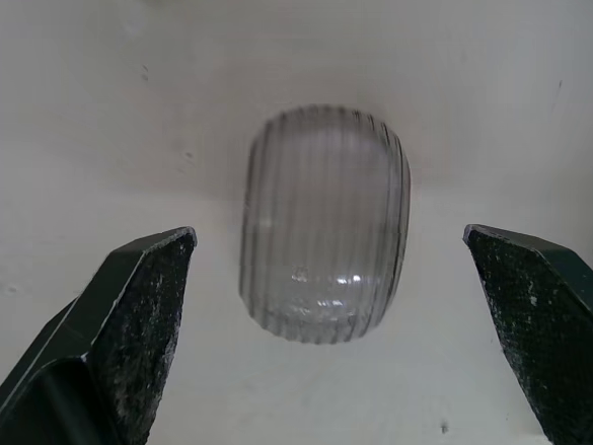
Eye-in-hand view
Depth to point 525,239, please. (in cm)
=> ~8.2 centimetres.
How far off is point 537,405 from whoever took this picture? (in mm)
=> ~74 millimetres.
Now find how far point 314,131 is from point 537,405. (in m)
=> ~0.077 metres.
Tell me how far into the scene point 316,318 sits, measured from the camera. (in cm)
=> ~10.8 centimetres.
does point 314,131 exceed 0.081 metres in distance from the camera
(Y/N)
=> Y.
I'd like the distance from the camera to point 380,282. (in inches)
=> ~4.2 inches.
